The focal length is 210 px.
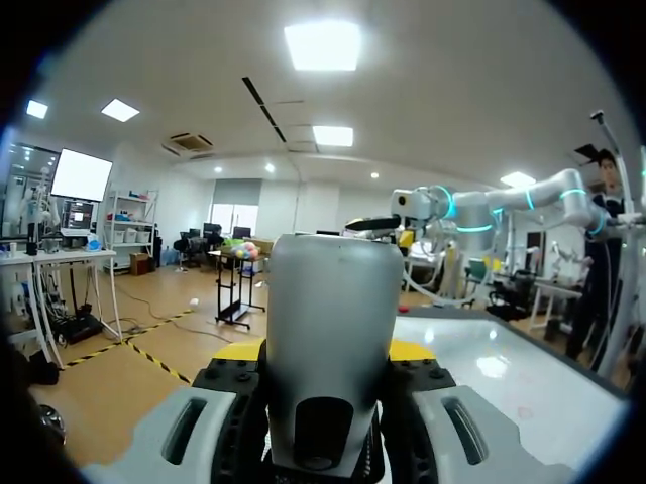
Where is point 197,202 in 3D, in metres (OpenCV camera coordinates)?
(-3.530, -1.289, 4.896)

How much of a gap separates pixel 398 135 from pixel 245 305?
10.658 ft

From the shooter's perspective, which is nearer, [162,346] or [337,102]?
[162,346]

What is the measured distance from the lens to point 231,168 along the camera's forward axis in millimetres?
4438

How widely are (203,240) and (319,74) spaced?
440.9 centimetres

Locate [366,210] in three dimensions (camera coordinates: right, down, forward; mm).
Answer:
(894, -916, 4832)

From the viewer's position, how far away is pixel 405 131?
2594mm

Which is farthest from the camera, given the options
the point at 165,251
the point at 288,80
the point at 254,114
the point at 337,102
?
the point at 165,251

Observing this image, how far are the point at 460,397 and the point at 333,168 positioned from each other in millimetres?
4619

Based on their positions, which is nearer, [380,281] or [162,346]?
[380,281]

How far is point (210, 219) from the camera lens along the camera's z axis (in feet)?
16.289

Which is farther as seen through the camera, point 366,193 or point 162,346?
point 366,193

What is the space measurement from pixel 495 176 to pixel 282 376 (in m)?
4.885

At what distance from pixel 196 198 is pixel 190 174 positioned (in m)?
0.671

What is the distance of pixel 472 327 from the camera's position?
49.8 centimetres

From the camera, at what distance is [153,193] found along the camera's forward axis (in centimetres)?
340.5

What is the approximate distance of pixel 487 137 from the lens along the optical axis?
6.773 ft

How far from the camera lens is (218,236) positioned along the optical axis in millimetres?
4673

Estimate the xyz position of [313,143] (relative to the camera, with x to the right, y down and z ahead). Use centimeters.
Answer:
(-25.7, -184.6, 338.6)

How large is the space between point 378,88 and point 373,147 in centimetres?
155.4

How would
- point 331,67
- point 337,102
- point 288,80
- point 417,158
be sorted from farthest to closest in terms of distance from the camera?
point 417,158, point 337,102, point 288,80, point 331,67

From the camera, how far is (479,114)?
1.666m

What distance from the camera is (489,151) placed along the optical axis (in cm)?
239.6
